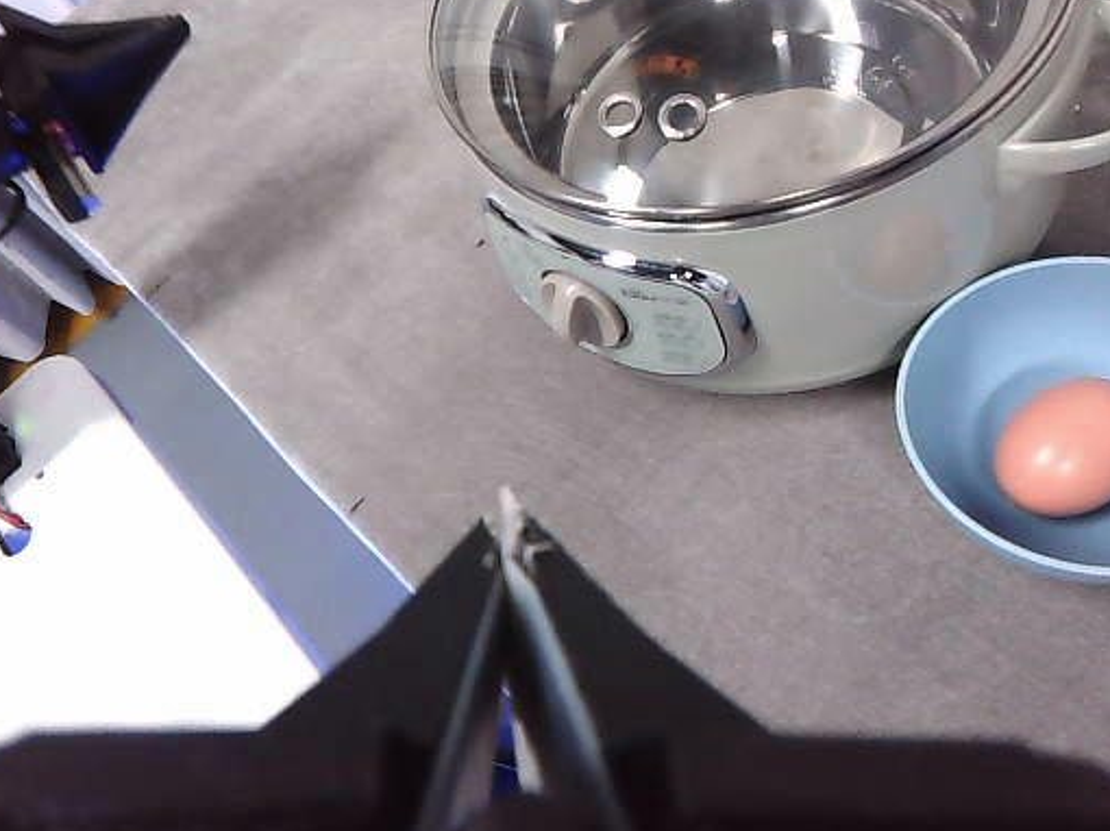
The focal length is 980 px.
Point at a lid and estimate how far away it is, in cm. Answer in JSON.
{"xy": [784, 81], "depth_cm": 47.0}
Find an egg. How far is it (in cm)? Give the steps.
Pixel: (1074, 447)
Edge pixels: (1045, 390), (1103, 505)
Size in the image = √((1103 - 1045)² + (505 - 390)²) = 129 px
Physical size ≈ 4.4 cm
Depth = focal length · physical size / size in the image = 980 · 4.4 / 129 = 33.4 cm
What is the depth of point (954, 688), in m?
0.351
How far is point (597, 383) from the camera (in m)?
0.462
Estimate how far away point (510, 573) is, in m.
0.111
